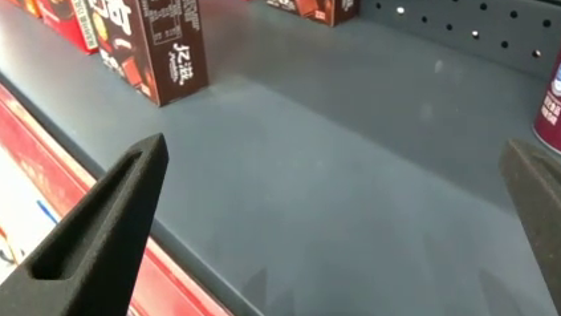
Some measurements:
Camera-to-grey shelf board at x=386, y=190 range? Reply in plain English.

Estimated at 26.7 centimeters.

how far away is pixel x=418, y=15 from the camera in this shot
Reply in plain English.

42.3 centimeters from the camera.

Where along the depth axis is pixel x=466, y=205, counting from the camera? Reply in plain English.

Its depth is about 25.5 centimeters.

Camera-wise, pixel x=311, y=177 or pixel x=507, y=306, which is closer? Reply in plain English.

Pretty sure it's pixel x=507, y=306.

How far off is pixel x=444, y=276 from whoever took this picture? Reply in plain English.

About 21.9 centimeters.

